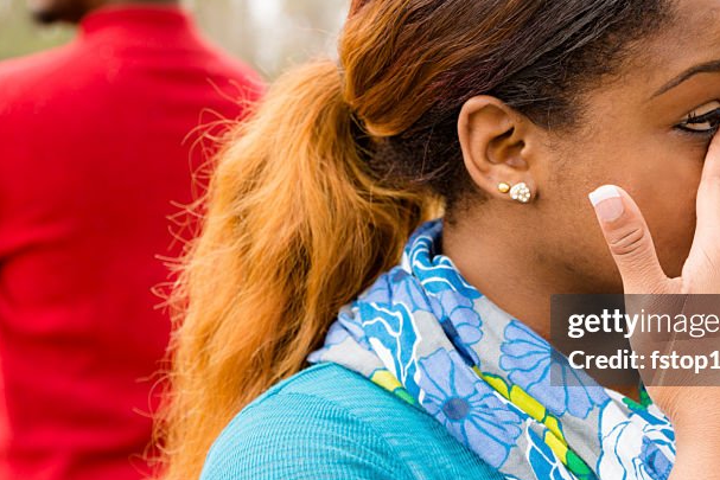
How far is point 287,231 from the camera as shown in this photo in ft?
5.06

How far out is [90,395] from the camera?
2.35m

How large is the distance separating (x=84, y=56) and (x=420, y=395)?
1511mm

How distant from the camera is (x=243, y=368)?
153 cm

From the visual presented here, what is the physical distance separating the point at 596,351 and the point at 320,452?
40 centimetres

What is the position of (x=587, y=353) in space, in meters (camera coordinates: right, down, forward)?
(0.28, 0.14, 1.37)

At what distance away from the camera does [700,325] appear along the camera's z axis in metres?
1.17

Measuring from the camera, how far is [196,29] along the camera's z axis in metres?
2.75

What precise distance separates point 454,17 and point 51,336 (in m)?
1.39

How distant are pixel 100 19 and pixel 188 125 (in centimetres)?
36

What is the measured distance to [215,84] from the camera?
2.48 meters

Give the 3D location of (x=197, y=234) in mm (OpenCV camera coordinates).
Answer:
(-329, -13, 2271)

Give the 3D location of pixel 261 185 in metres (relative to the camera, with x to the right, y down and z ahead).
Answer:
(-0.14, -0.08, 1.62)

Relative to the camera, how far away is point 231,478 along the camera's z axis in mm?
1190

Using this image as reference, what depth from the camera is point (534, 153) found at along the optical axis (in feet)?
4.34

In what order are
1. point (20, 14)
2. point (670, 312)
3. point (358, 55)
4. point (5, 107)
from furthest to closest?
1. point (20, 14)
2. point (5, 107)
3. point (358, 55)
4. point (670, 312)

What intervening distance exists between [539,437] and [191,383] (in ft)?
1.98

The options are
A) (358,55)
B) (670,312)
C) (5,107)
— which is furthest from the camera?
(5,107)

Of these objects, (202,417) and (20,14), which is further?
(20,14)

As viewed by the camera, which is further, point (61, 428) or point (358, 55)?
point (61, 428)

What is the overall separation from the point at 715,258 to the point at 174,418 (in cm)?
94

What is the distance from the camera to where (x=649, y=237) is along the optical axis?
46.9 inches
